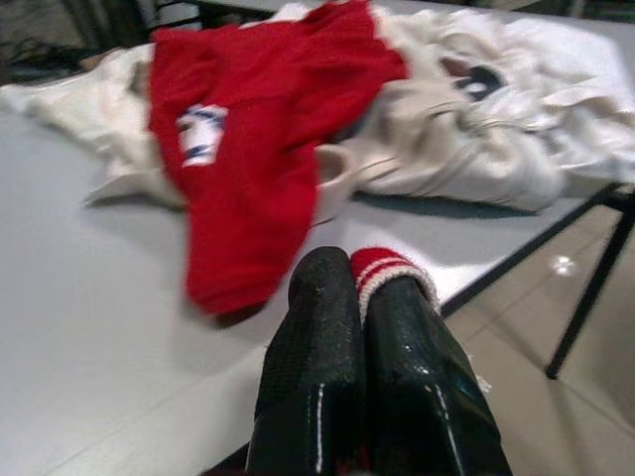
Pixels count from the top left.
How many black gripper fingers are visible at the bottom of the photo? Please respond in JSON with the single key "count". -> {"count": 2}
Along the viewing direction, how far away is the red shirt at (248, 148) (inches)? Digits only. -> 9.1
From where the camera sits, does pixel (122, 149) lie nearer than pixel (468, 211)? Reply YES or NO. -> NO.
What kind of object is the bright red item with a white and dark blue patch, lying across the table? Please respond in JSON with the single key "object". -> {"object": "garment"}
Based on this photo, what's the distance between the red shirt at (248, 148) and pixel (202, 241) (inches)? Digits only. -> 2.3
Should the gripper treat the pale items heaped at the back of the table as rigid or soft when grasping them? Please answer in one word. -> Soft
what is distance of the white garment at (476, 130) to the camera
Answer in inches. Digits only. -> 10.6
